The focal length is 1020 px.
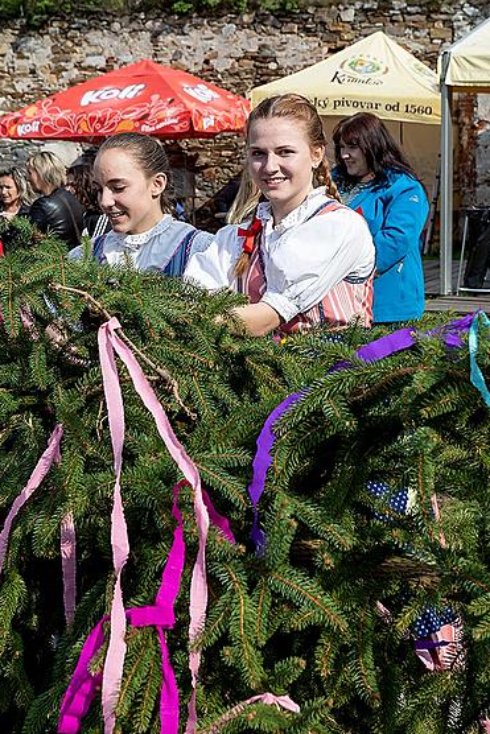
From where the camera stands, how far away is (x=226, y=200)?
13.1 metres

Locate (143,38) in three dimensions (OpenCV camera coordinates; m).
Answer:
(-1.57, -5.06, 15.72)

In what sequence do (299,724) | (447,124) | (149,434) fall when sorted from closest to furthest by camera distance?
(299,724) → (149,434) → (447,124)

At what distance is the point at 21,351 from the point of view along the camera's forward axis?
6.81ft

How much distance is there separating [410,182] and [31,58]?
12845 mm

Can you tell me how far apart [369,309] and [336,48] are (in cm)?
1332

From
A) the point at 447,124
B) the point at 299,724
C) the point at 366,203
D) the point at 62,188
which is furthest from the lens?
the point at 447,124

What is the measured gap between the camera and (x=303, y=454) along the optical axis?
5.59ft

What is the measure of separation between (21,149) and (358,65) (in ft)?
22.2

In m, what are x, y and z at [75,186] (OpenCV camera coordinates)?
(-1.18, -1.26, 7.13)

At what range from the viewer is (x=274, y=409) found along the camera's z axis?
177cm

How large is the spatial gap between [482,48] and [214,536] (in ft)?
26.0

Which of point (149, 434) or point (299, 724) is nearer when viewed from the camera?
point (299, 724)

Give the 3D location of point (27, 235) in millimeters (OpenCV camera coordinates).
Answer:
(-490, -295, 2296)

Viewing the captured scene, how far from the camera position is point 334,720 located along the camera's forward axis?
1755mm

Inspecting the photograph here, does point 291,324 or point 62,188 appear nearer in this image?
point 291,324

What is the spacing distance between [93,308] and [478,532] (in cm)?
85

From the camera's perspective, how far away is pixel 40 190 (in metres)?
6.78

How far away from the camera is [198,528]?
64.4 inches

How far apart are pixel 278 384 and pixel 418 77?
9822mm

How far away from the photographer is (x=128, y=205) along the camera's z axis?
3.14 metres

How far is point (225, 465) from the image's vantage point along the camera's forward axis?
1749 millimetres

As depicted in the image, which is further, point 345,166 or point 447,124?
point 447,124
